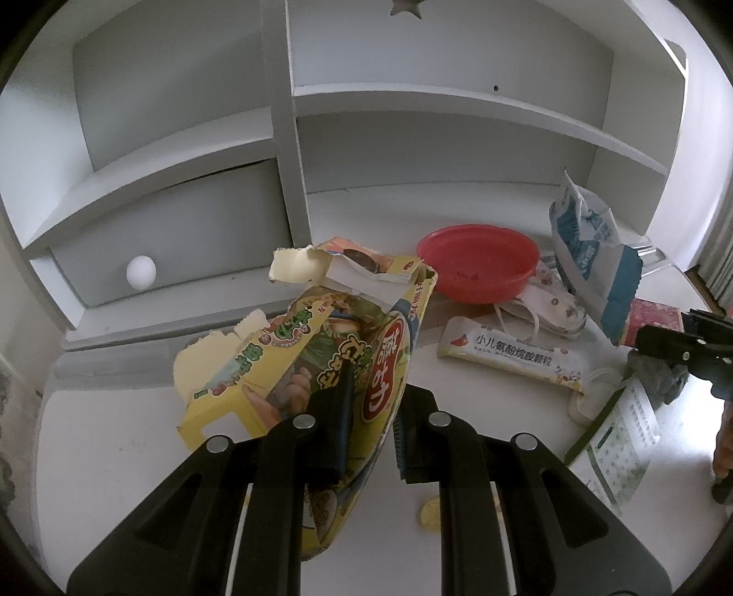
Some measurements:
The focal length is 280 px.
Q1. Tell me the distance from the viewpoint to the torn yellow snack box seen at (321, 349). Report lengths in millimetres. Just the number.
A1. 125

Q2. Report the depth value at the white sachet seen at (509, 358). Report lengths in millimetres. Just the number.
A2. 171

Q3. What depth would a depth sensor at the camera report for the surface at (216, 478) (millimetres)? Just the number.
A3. 56

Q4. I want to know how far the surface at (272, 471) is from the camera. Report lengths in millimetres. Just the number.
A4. 59

